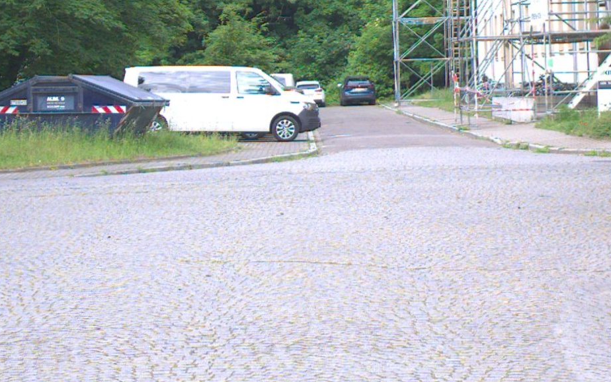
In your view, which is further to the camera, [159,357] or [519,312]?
[519,312]

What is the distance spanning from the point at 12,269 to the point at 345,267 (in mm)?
3028

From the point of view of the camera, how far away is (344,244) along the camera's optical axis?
21031 millimetres

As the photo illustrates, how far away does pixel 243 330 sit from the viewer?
14303mm

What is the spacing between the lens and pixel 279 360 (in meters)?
12.8

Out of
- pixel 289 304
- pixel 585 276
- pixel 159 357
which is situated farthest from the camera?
pixel 585 276

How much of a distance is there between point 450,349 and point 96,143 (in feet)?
102

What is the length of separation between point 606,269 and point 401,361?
582cm

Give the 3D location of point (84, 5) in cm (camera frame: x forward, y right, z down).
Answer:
(7273, -709, -593)

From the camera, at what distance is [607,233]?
71.3ft

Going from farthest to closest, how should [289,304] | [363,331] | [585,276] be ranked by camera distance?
[585,276] → [289,304] → [363,331]

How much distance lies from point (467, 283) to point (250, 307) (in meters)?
2.17

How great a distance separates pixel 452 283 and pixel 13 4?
57.6m

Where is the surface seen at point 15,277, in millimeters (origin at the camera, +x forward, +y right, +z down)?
(18434, -2358, 694)

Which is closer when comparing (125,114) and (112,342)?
(112,342)

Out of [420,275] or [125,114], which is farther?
[125,114]

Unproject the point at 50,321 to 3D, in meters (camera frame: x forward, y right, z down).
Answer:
(15.27, -1.72, 0.87)

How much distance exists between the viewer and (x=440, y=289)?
54.1 feet

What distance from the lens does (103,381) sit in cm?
1216

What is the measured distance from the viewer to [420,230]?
2265cm

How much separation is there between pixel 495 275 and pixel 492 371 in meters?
5.48

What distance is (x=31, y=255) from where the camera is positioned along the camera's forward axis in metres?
20.9

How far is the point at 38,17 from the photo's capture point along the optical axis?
73345mm
